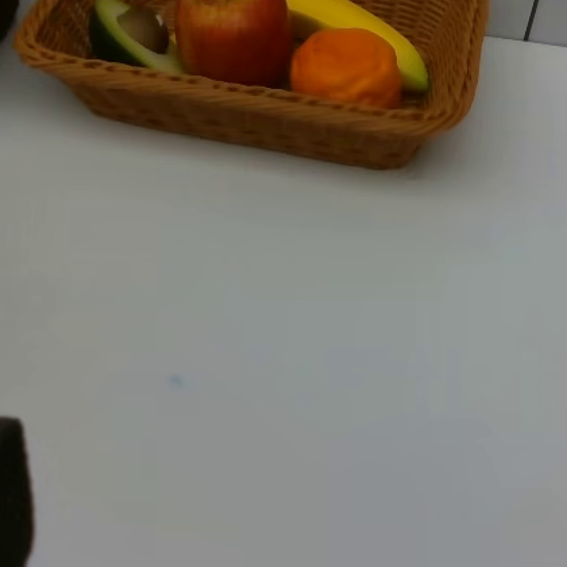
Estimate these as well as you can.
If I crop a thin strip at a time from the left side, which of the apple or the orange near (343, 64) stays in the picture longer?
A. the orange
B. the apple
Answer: A
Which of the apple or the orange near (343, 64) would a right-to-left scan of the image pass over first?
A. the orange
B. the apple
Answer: A
